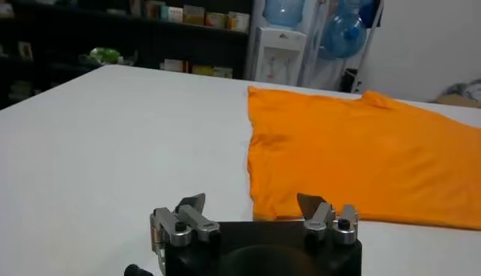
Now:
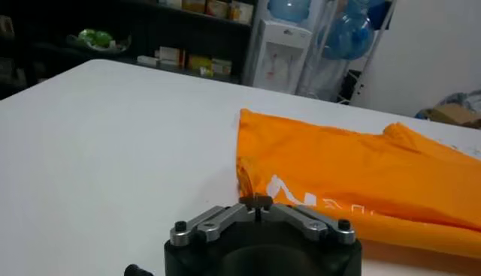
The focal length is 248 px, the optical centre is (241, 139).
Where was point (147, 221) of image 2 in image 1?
[159, 168]
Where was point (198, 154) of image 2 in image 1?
[199, 128]
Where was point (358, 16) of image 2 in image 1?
[350, 16]
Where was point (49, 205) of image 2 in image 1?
[84, 159]
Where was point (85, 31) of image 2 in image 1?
[95, 50]
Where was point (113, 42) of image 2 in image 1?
[121, 58]
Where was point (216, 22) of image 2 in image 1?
[215, 32]
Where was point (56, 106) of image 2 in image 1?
[81, 98]
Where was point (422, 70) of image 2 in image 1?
[419, 63]
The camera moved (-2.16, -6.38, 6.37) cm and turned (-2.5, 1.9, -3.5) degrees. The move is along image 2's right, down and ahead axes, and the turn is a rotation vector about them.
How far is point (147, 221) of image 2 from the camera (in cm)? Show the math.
Same point in image 1: (159, 168)
Lens distortion: small
Corrected for the turn = (159, 168) rotated by (2.5, -1.9, 3.5) degrees = (149, 152)
Disparity in y = 152 - 221 = -69 px
Pixels from centre = 152 - 139 = 13 px
Depth = (focal length × move down - pixels from centre × move ahead) / disparity = (248 × (-6.38) - 13 × 6.37) / (-69) = (-1582.24 - 82.81) / (-69) = -1665.05 / (-69) = 24.1 cm
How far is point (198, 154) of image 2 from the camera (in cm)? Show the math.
Same point in image 1: (199, 128)
Lens distortion: small
Corrected for the turn = (199, 128) rotated by (2.5, -1.9, 3.5) degrees = (191, 114)
Disparity in y = 114 - 154 = -40 px
Pixels from centre = 114 - 139 = -25 px
Depth = (focal length × move down - pixels from centre × move ahead) / disparity = (248 × (-6.38) - (-25) × 6.37) / (-40) = (-1582.24 - (-159.25)) / (-40) = -1422.99 / (-40) = 35.6 cm
